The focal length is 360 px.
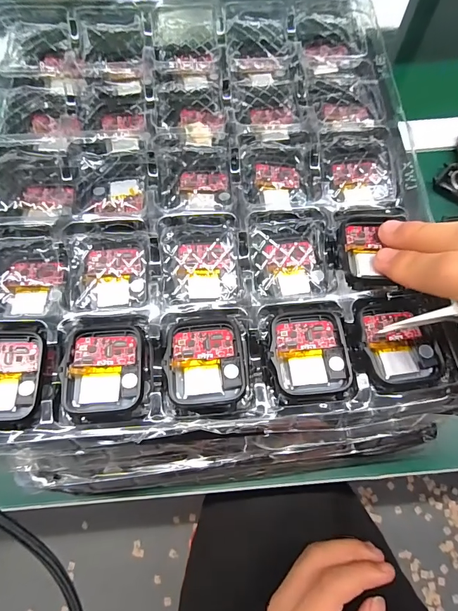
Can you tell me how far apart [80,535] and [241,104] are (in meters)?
1.116

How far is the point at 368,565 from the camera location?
0.775ft

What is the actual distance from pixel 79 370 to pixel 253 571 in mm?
269

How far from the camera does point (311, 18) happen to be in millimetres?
262

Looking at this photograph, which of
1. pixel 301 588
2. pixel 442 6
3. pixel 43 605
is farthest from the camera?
pixel 442 6

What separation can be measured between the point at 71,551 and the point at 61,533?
2.15 inches

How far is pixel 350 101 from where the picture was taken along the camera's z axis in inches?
9.47

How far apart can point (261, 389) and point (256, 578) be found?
0.820ft

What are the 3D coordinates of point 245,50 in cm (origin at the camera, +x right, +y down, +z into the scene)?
(1.1, -17.6, 25.4)

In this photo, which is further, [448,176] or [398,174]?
[448,176]

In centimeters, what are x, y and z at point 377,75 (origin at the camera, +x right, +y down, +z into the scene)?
(9.7, -15.0, 23.9)

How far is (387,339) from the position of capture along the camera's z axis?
183mm

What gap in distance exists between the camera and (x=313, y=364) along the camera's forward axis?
181 mm

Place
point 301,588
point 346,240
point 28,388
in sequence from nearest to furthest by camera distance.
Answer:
point 28,388 → point 346,240 → point 301,588

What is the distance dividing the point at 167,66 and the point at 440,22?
1.369 m

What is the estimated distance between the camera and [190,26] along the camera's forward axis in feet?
0.851

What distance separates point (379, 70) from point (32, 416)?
11.41 inches

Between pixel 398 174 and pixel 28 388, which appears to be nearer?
pixel 28 388

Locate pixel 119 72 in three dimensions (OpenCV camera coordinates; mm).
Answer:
(-73, -155, 245)

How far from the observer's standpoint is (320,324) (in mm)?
187

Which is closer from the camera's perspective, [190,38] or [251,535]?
[190,38]

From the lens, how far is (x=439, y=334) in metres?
0.181

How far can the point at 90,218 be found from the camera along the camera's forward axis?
20.2cm
